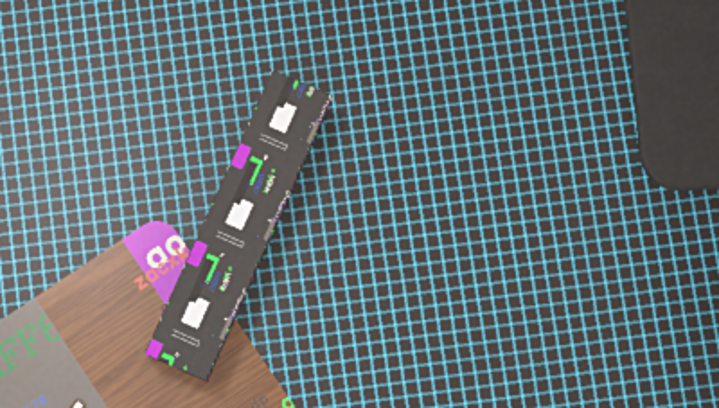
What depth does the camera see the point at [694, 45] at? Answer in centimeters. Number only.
97.9
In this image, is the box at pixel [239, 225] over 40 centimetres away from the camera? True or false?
true
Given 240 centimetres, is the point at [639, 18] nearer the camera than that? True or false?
true
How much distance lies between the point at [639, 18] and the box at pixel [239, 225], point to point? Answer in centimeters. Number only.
30.4
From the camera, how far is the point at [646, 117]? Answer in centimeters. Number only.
96.9
